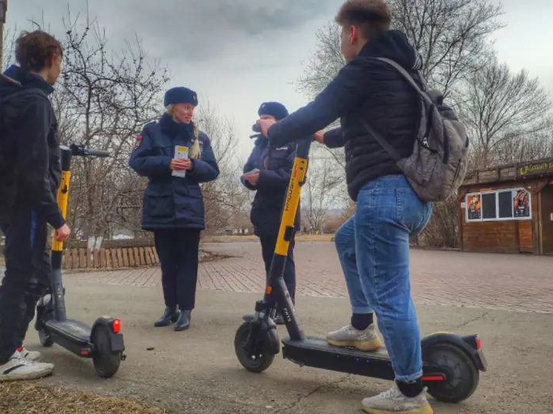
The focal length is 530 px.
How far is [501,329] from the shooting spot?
15.5ft

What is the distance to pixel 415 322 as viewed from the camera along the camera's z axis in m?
2.49

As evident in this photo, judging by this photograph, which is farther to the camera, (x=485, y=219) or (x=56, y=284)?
(x=485, y=219)

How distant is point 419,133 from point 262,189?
8.09ft

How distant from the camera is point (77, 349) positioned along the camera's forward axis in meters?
3.30

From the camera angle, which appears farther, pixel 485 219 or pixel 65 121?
pixel 485 219

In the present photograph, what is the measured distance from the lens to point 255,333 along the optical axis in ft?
10.6

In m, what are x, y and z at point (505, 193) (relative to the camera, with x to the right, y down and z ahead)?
(9.16, -0.55, 21.09)

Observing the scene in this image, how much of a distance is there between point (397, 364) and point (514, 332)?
2609 millimetres

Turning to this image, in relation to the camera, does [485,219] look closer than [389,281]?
No

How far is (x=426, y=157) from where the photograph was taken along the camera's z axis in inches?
95.9

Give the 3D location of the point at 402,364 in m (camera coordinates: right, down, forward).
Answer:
(0.59, 0.74, 2.46)

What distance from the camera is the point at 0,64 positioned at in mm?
10779

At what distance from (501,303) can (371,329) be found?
172 inches

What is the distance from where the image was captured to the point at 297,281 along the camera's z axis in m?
9.96

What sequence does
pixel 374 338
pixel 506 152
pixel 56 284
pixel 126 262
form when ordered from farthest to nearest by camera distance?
pixel 506 152, pixel 126 262, pixel 56 284, pixel 374 338

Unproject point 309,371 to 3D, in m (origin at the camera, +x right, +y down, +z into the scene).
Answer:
(0.21, 1.04, 3.34)

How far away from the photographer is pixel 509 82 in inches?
1424

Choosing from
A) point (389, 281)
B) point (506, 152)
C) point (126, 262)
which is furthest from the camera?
point (506, 152)

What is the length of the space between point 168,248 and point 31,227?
184 centimetres

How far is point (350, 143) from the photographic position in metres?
2.67

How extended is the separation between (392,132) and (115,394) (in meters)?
2.01

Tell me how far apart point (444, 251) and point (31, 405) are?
22766mm
